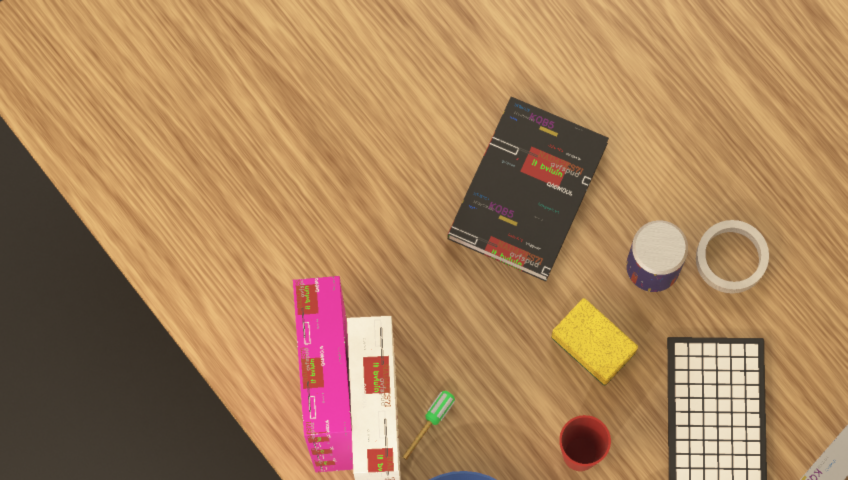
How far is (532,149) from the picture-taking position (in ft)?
10.77

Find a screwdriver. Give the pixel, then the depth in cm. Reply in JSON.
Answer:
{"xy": [433, 417], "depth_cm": 319.6}

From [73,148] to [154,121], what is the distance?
118 mm

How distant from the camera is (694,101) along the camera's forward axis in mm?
3328

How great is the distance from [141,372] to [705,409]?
1.06 metres

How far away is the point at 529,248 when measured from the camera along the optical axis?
10.657 ft

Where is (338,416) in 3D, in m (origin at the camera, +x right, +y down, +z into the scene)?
(-0.104, 0.215, 2.920)

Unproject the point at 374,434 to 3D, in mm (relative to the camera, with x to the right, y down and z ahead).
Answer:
(-60, 237, 2917)

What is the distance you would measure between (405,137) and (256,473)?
0.76 meters

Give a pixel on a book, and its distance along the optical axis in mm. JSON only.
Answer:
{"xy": [528, 188], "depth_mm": 3269}

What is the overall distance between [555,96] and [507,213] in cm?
19.1

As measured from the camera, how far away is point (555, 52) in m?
3.35

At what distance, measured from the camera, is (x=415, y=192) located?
329.6cm

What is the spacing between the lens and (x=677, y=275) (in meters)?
3.22

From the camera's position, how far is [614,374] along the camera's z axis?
3.21m

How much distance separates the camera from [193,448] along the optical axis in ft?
12.56
